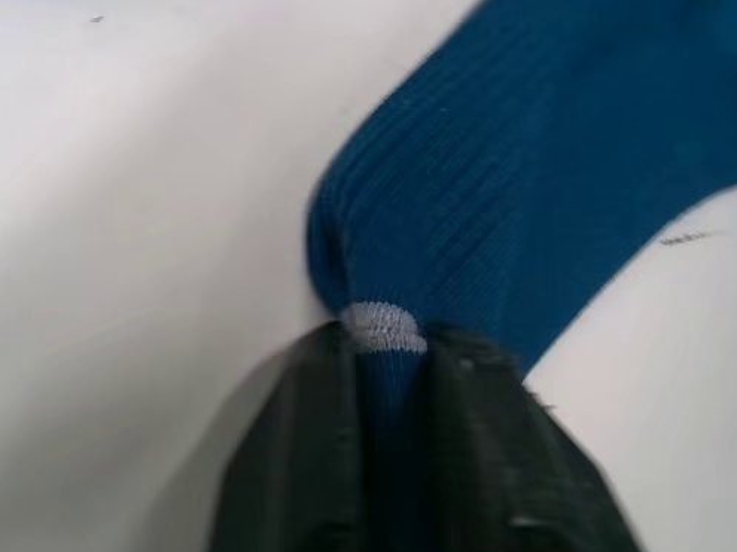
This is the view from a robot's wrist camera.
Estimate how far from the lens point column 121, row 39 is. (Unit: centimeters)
Approx. 11.0 centimeters

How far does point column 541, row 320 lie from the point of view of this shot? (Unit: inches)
Approx. 4.3 inches

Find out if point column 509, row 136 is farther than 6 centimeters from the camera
Yes

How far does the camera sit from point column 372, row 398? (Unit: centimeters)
Approx. 8.5 centimeters

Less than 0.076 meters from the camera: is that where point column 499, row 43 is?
No

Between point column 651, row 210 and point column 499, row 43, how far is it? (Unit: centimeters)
Approx. 5.0 centimeters

